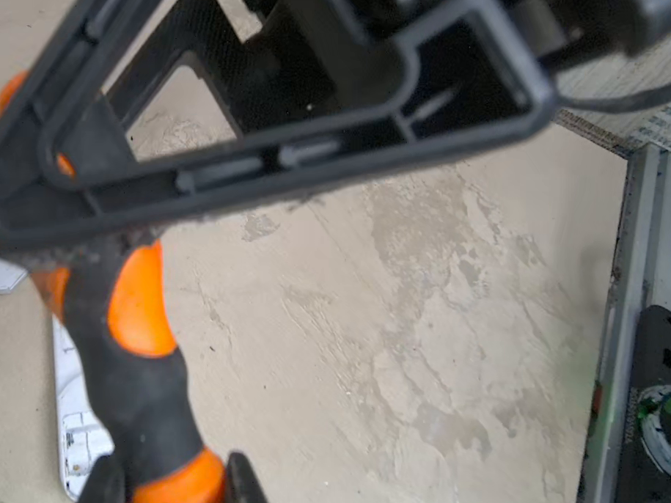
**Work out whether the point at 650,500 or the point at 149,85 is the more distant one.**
point at 650,500

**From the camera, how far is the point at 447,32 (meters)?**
0.072

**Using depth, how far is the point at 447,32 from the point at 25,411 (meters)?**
0.293

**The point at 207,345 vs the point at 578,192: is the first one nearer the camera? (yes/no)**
yes

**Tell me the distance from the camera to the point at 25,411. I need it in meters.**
0.258

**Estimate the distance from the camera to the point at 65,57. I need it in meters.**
0.066

